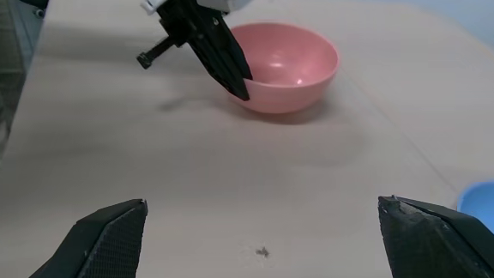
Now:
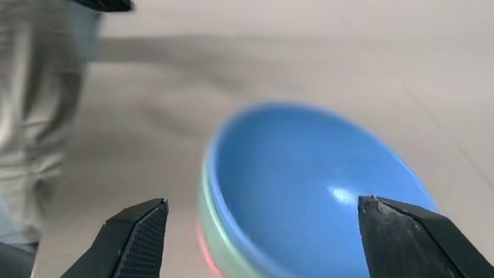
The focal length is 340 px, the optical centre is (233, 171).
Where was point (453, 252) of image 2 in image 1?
on the gripper
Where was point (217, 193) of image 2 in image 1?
moved
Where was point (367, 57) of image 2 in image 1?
hidden
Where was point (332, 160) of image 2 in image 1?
moved
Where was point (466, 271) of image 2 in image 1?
on the gripper
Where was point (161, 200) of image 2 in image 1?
on the gripper
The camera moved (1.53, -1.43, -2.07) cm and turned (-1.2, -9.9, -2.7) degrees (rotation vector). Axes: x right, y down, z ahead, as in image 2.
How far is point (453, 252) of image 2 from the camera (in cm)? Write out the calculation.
Match in image 1: it moves with the camera, so can't triangulate
Depth ≈ 6.5 cm
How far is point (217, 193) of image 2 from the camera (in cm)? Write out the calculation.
Match in image 1: it moved, so can't triangulate
Depth ≈ 16.7 cm
